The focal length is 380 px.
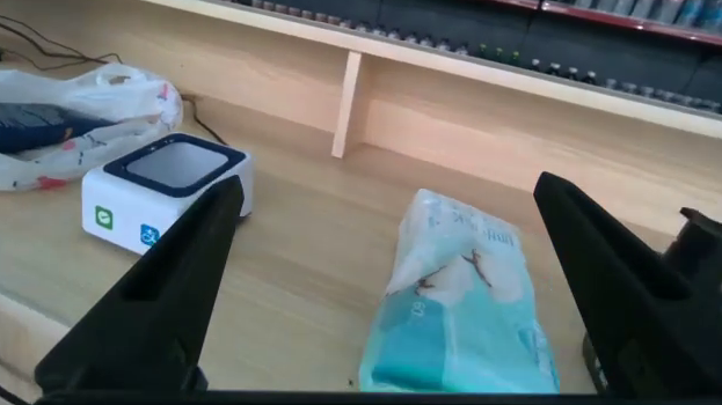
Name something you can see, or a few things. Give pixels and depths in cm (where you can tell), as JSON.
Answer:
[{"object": "grey pump bottle", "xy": [701, 266]}, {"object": "white barcode scanner", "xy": [166, 193], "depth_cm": 28.8}]

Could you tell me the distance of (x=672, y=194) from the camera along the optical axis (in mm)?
523

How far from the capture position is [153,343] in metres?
0.068

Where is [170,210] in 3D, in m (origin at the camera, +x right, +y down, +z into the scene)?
(-0.139, 0.006, 0.276)

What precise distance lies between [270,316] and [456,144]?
0.430m

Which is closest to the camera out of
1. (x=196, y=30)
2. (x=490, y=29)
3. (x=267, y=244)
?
(x=267, y=244)

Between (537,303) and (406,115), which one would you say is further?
(406,115)

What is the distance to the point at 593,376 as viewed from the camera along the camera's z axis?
28.8 cm

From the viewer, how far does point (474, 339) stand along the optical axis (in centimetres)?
20.2

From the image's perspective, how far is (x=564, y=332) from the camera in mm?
332

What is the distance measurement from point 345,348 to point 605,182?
483 millimetres

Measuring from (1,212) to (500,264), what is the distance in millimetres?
413

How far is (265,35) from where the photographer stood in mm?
636

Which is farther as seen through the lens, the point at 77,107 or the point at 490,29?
the point at 490,29

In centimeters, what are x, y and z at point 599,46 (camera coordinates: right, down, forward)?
(113.0, -73.8, 175.5)

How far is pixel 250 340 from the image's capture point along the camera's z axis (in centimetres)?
25.8

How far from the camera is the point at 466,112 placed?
0.575 metres

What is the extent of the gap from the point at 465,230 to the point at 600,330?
0.209 meters
